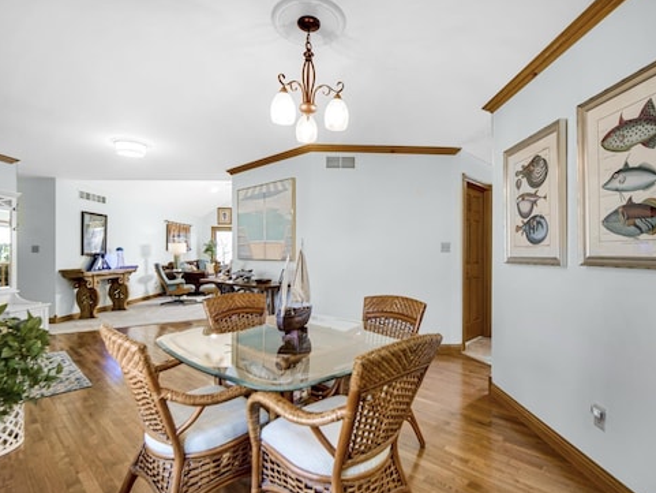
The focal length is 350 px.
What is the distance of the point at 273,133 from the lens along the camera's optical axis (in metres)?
3.78

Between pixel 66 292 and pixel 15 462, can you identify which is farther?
pixel 66 292

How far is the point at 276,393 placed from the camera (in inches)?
61.2

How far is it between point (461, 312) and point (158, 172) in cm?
492

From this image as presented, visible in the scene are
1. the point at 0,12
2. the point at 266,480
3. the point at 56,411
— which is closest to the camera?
the point at 266,480

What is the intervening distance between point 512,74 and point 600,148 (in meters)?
0.99

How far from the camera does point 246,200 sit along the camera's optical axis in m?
5.08

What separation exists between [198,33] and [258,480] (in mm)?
2303

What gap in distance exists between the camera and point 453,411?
2604 millimetres

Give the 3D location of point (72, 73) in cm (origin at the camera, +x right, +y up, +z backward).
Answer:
(-176, 119, -255)

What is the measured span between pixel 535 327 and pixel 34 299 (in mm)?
7514

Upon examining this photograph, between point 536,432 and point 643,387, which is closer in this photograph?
point 643,387

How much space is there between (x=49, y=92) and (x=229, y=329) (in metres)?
2.34

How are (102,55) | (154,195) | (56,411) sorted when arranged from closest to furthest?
(102,55)
(56,411)
(154,195)

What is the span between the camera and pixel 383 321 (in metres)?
2.44

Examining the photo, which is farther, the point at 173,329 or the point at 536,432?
the point at 173,329

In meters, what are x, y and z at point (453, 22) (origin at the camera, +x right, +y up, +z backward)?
(0.68, 1.20, -1.90)

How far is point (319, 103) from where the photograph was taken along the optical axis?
9.86 feet

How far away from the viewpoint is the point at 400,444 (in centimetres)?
219

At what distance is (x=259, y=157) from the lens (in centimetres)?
470

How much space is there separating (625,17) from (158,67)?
2679 mm

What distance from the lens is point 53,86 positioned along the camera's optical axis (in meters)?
2.77

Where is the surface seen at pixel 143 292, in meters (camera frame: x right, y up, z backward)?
(-4.41, -1.13, -8.67)
